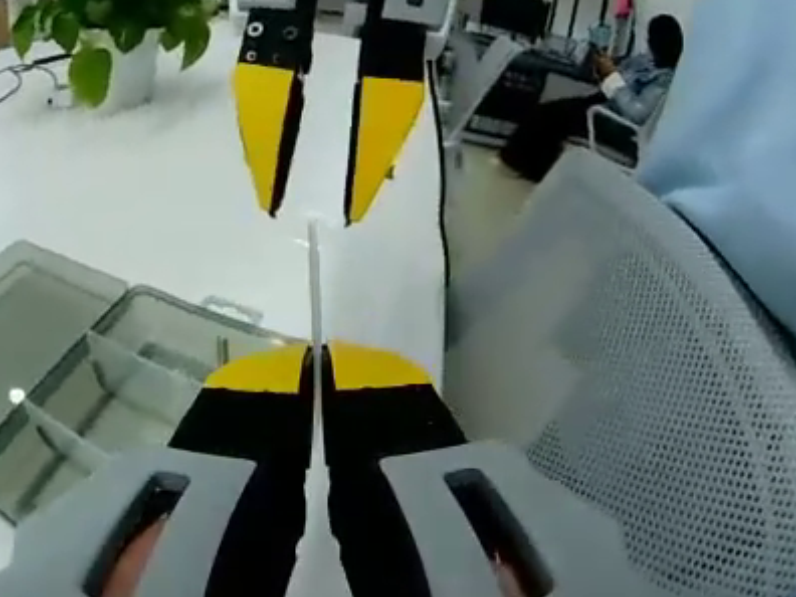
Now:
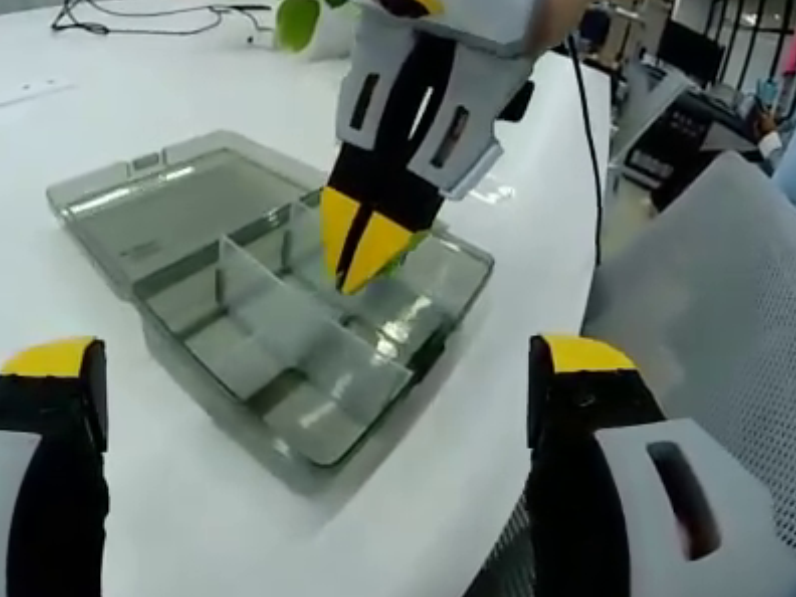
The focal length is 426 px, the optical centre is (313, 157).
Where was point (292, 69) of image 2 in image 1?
[91, 130]
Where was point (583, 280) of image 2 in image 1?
[436, 307]
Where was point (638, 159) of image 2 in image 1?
[477, 124]
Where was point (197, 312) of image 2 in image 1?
[32, 471]
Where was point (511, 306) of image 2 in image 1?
hidden
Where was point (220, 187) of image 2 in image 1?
[28, 311]
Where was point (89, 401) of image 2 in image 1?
on the gripper
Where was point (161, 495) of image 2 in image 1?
out of view
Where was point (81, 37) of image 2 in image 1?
out of view
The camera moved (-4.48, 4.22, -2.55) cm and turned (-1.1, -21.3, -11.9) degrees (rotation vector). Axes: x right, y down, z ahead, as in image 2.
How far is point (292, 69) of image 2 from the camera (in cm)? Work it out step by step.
Match in image 1: (91, 130)
Lens distortion: too large to triangulate
Depth by eye ≈ 63.6 cm
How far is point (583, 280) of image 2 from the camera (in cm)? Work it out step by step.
Match in image 1: (436, 307)
Lens distortion: too large to triangulate
Depth by eye ≈ 28.7 cm
